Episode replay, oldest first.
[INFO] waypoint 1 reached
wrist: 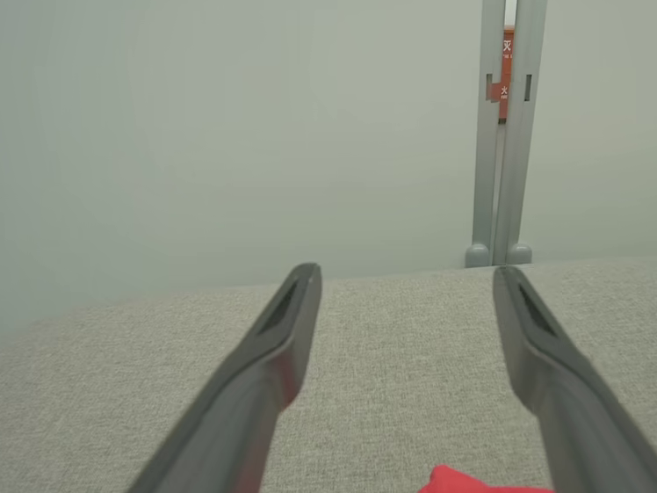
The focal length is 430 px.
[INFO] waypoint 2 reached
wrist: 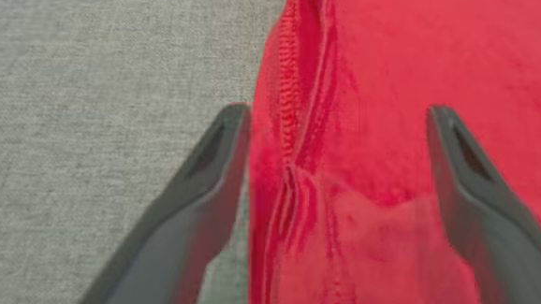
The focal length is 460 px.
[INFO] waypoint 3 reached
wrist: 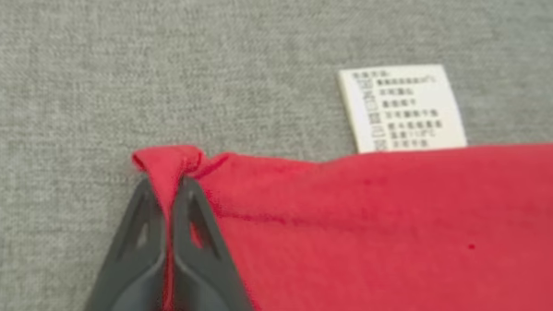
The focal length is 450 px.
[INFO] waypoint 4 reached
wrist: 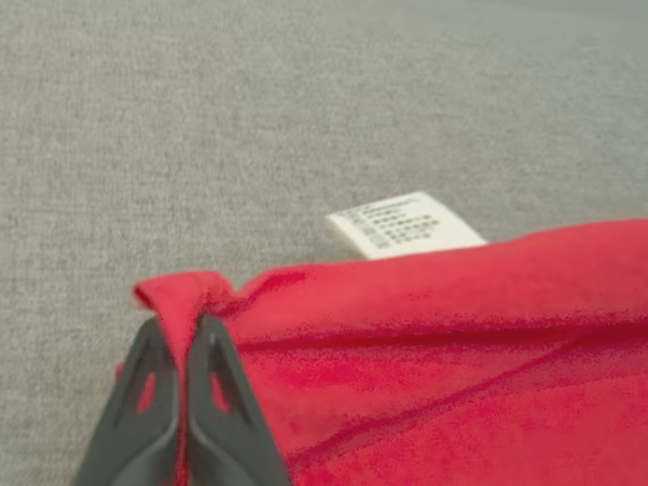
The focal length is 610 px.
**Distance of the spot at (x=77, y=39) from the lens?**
Around 20.9 centimeters.

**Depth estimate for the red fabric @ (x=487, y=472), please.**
Around 15.1 centimeters.

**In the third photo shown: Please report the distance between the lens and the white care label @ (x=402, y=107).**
Around 11.7 centimeters.

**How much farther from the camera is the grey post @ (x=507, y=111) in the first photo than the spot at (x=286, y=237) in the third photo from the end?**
46.0 centimeters.

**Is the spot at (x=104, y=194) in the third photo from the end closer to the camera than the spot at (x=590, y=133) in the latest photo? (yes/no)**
Yes.

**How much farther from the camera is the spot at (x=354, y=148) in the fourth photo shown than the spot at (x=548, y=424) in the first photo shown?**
14.0 centimeters.

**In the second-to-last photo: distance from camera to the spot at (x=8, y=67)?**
Around 9.2 centimeters.

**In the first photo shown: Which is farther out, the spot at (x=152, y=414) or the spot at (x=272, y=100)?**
The spot at (x=272, y=100).

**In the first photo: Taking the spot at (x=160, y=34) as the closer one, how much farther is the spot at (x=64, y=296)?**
Around 18.7 centimeters.

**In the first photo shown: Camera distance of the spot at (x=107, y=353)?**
Around 33.0 centimeters.

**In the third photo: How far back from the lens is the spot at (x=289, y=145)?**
Around 10.4 centimeters.

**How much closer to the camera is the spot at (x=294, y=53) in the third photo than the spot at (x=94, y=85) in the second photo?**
3.9 centimeters.

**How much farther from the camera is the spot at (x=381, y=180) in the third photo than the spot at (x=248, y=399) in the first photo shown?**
3.2 centimeters.

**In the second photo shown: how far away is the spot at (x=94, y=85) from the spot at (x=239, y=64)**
Around 4.7 centimeters.

